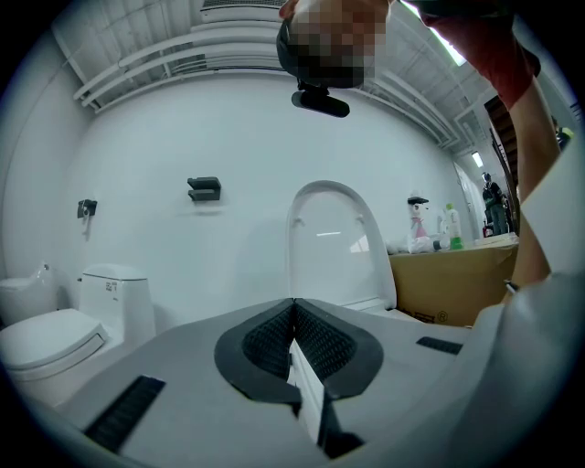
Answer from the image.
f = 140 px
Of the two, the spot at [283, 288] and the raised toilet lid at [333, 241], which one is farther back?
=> The spot at [283, 288].
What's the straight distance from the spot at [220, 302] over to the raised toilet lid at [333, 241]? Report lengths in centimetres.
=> Roughly 69.2 centimetres.
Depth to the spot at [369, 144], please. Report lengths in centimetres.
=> Roughly 117.2 centimetres.
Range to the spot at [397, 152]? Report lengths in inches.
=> Roughly 50.5 inches.
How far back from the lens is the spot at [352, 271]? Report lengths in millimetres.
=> Roughly 495 millimetres.
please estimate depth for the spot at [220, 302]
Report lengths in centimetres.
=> Roughly 68.8 centimetres.
